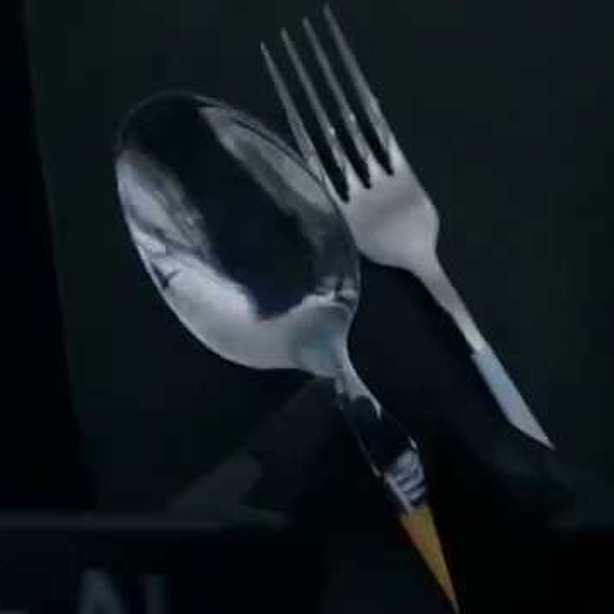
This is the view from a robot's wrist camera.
Input: If this photo were mirrored left-to-right, would the fork at (364, 162) appear on the right or left of the spoon at (236, 231)?
Output: Left
Input: Suppose each object is pasted where the other one was. Is the spoon at (236, 231) now to the right or left of the fork at (364, 162)?
Output: Right
